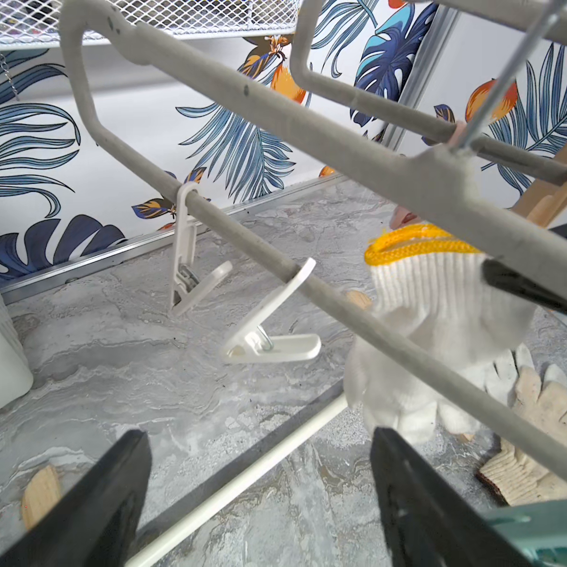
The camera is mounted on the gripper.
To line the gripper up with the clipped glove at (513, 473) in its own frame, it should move 28.6 centimeters to the right and 27.2 centimeters down.
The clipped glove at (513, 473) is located 42.6 centimeters from the end effector's fingertips.
